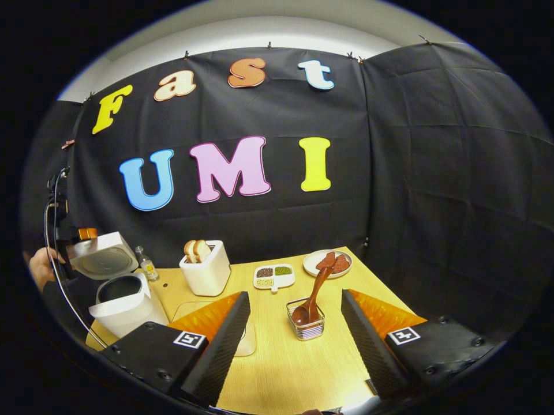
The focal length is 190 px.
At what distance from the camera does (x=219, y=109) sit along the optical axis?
2.452 feet

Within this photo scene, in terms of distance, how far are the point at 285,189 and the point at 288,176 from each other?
0.074 metres

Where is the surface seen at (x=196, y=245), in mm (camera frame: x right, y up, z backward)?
(-278, -144, -585)

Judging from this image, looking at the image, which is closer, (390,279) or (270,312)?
(270,312)

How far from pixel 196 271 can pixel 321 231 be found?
0.668 meters

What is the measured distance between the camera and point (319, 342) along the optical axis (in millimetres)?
332

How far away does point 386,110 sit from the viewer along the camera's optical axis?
0.761 metres

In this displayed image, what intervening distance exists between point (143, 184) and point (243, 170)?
1.746 ft

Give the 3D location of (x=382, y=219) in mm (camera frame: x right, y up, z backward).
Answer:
(588, -73, -923)

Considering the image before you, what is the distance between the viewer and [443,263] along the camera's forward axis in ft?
1.808

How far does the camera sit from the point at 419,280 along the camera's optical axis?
2.200ft

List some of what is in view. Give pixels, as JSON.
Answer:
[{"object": "table", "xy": [292, 369]}]

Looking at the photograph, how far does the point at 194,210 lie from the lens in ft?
2.732

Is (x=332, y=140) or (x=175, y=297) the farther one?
(x=332, y=140)

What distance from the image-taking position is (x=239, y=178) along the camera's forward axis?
0.842 meters

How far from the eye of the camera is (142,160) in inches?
28.50

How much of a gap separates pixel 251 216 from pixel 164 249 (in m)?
0.525

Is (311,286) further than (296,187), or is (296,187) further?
(296,187)
